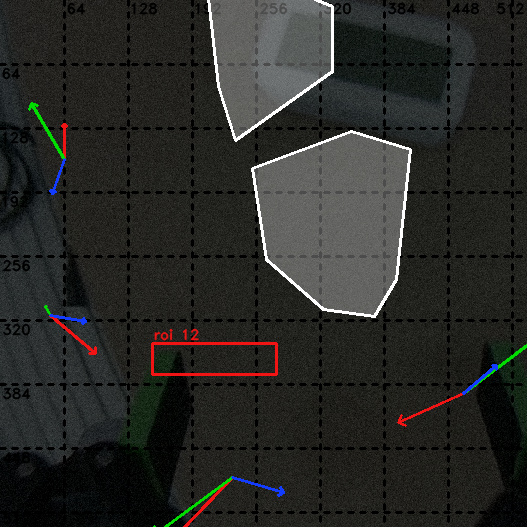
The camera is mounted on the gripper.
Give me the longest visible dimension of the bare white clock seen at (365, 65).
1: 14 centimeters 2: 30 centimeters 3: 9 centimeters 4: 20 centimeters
1: 14 centimeters
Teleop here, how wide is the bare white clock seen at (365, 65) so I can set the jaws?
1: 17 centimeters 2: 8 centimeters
2: 8 centimeters
